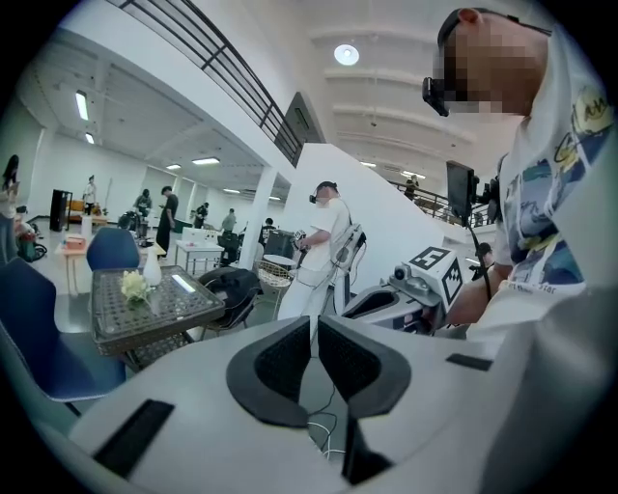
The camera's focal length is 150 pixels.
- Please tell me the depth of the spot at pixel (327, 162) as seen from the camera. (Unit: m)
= 3.5
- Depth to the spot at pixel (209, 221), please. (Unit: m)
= 5.9
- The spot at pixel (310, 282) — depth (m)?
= 1.3
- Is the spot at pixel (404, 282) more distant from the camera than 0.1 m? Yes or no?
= Yes.
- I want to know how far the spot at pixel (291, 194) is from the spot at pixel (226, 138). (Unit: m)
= 2.0
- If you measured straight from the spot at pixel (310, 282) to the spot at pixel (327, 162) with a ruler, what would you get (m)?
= 3.3
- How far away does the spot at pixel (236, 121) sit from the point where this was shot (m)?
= 1.7
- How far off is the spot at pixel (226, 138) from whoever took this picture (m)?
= 2.3
